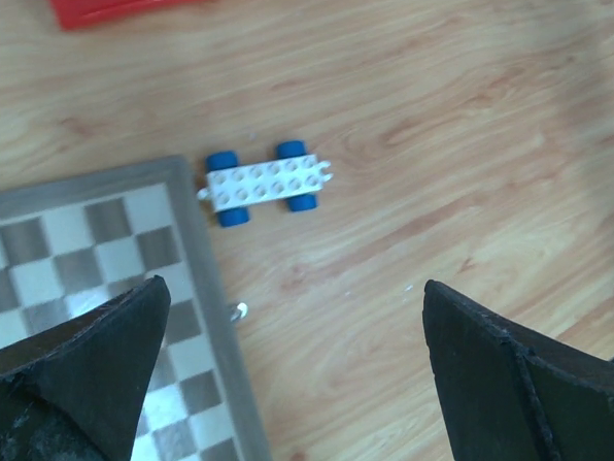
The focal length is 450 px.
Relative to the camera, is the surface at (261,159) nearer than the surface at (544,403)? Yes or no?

No.

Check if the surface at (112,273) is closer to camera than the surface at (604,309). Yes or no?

Yes.

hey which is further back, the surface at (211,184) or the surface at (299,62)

The surface at (299,62).

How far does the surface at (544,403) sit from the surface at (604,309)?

Approximately 0.592 meters.

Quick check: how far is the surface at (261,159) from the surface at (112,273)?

Approximately 0.161 meters.

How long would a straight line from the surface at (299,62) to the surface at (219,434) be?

Approximately 0.340 meters.

